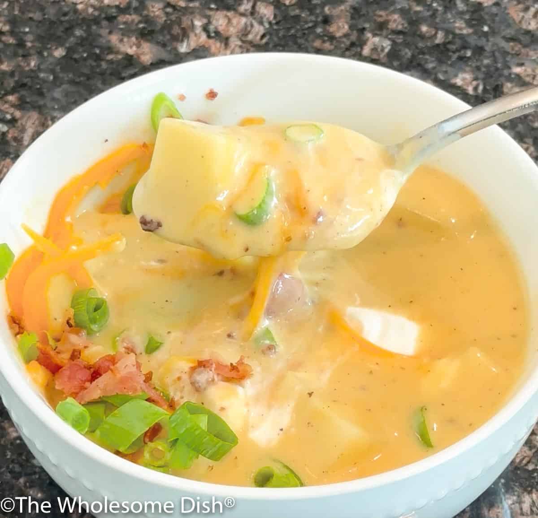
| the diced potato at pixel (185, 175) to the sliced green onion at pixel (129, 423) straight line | 6.1 centimetres |
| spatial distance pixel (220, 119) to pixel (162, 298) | 6.3 centimetres |
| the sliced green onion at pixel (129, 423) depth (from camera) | 25.9 centimetres |
